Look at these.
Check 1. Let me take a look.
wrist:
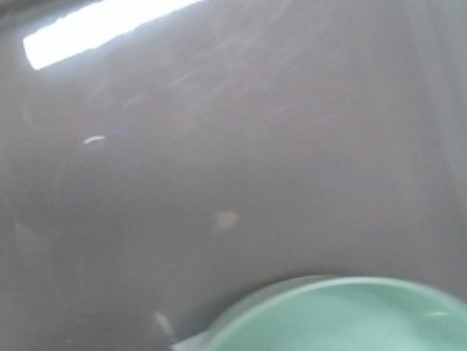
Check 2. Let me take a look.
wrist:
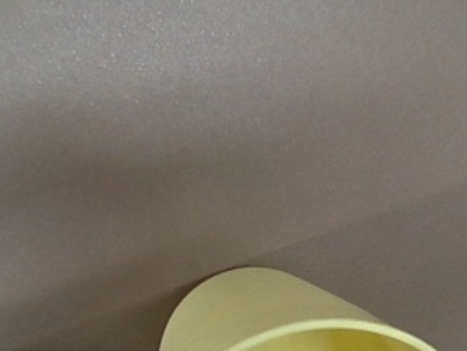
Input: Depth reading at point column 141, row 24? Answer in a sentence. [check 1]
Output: Point column 141, row 24 lies at roughly 21.7 centimeters from the camera.
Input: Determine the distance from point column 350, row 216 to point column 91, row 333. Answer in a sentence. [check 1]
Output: From point column 350, row 216 to point column 91, row 333 it is 10.3 centimeters.
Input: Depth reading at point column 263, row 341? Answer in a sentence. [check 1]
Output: In camera coordinates, point column 263, row 341 has a depth of 23.6 centimeters.
